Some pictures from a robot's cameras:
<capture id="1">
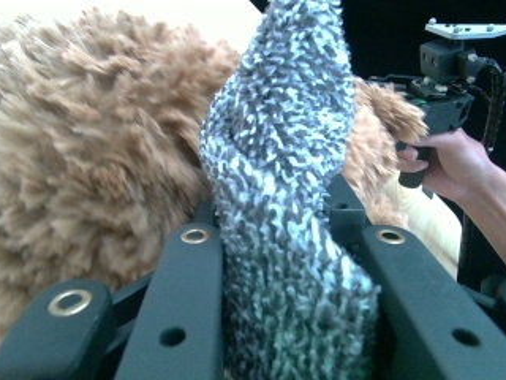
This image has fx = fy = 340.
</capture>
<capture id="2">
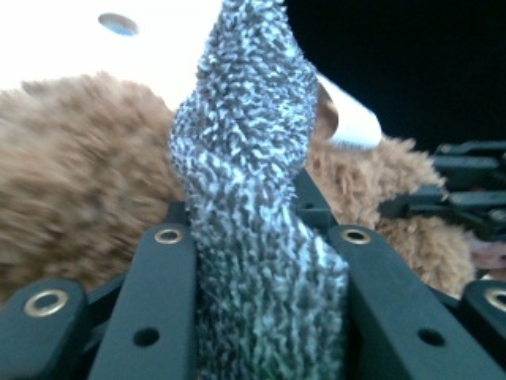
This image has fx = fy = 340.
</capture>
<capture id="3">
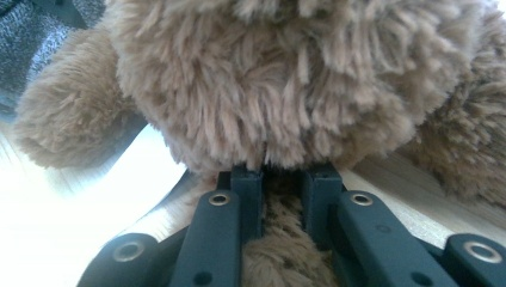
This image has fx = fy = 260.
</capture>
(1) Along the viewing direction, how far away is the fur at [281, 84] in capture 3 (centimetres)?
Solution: 6.8
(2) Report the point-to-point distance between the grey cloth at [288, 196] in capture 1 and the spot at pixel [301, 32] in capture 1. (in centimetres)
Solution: 4.2
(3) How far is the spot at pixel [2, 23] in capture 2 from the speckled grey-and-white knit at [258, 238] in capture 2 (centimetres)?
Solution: 36.3
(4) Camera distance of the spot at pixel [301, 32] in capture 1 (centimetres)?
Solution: 8.6
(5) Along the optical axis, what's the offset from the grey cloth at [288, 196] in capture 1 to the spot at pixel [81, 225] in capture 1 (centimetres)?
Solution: 2.4
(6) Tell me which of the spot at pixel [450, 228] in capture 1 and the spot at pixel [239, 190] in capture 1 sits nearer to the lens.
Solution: spot at pixel [239, 190] in capture 1
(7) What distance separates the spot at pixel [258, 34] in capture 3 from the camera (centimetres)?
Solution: 6.3
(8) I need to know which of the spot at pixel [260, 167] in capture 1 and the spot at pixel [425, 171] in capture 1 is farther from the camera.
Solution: spot at pixel [425, 171] in capture 1
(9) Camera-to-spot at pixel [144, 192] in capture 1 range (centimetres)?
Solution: 10.2
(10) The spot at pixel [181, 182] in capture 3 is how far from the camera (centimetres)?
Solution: 12.7
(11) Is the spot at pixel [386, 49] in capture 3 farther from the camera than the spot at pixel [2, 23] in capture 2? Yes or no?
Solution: No.
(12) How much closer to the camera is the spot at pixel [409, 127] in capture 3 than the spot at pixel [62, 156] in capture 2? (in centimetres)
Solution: 4.8
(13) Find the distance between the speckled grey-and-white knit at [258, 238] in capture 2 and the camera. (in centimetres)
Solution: 7.0
